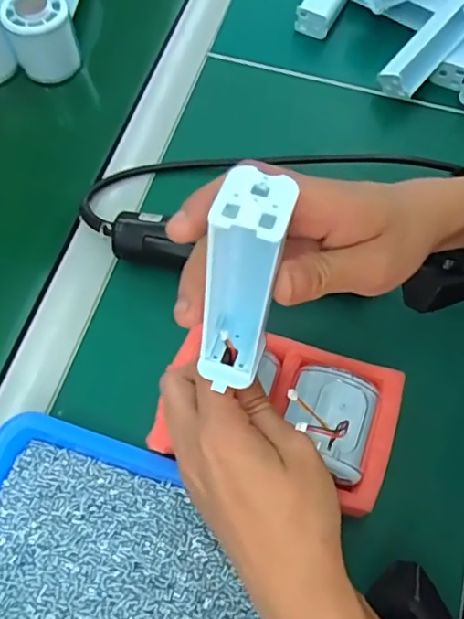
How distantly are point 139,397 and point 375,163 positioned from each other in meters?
0.27

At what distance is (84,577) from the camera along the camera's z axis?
1.087 feet

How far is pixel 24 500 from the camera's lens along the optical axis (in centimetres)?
34.8

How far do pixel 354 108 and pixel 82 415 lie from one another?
37.5 cm

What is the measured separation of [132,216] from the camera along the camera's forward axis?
409 millimetres

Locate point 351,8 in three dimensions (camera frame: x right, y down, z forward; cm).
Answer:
(12.3, -30.9, 55.5)

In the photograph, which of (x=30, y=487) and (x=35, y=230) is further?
(x=35, y=230)

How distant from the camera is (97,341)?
40.7 cm

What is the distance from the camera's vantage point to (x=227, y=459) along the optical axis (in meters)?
0.23

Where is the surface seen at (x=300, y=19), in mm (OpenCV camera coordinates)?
(66, -279, 521)

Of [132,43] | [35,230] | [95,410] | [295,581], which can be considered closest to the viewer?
[295,581]

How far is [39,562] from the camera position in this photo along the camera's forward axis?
0.34 m

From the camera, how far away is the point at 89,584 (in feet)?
1.08

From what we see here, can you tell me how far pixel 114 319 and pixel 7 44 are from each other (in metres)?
0.28

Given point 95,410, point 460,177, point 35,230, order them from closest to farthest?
1. point 460,177
2. point 95,410
3. point 35,230

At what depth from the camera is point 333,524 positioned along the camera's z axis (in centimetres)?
23.6

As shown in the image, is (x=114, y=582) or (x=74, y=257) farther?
(x=74, y=257)

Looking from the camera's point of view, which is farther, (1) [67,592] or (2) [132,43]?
(2) [132,43]

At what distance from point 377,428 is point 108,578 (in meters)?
0.19

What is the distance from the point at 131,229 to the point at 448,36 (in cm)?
34.1

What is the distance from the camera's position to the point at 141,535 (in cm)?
33.9

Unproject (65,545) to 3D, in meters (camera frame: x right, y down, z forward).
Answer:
(-0.105, 0.149, 0.339)

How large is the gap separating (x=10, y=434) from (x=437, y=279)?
0.29m
